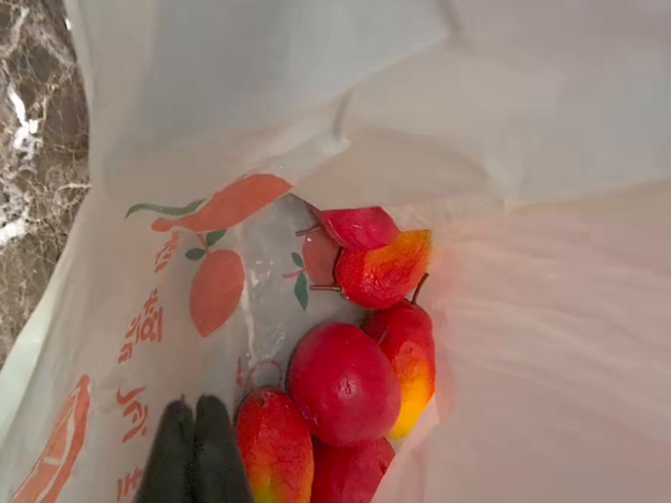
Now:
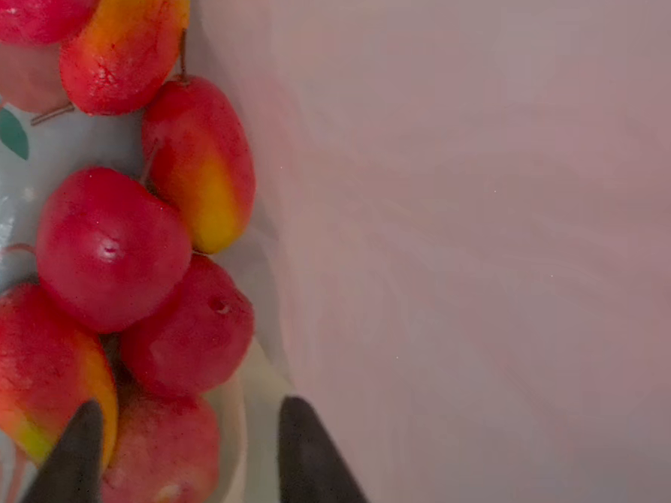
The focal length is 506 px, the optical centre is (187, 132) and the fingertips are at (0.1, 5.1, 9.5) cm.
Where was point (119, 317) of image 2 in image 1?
[336, 437]
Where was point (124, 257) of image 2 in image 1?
[352, 402]
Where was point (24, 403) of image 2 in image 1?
[273, 467]
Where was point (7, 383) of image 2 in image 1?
[268, 446]
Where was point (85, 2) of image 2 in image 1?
[382, 240]
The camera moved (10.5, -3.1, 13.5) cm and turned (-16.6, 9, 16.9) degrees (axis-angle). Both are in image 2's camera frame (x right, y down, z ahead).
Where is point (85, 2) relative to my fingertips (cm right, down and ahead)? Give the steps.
In image 1: (382, 240)
Lens distortion: small
Corrected for the turn = (382, 240) rotated by (16.6, -9, -16.9) degrees = (296, 45)
Parallax in x = 296 - 85 = 211 px
Pixels from centre = 296 - 187 = 109 px
Depth = (focal length * move right - pixels from centre * move ahead) / parallax = (506 * 10.5 - 109 * 13.5) / 211 = (5313 - 1471.5) / 211 = 3841.5 / 211 = 18.2 cm
Right of the camera ≈ -3.7 cm
Down from the camera ≈ -4.4 cm
From the fingertips = (right, down, depth) - fingertips = (-3.7, -4.4, 18.2) - (0.1, 5.1, 9.5) = (-3.8, -9.5, 8.7) cm
Would closing now pinch that exact spot? no
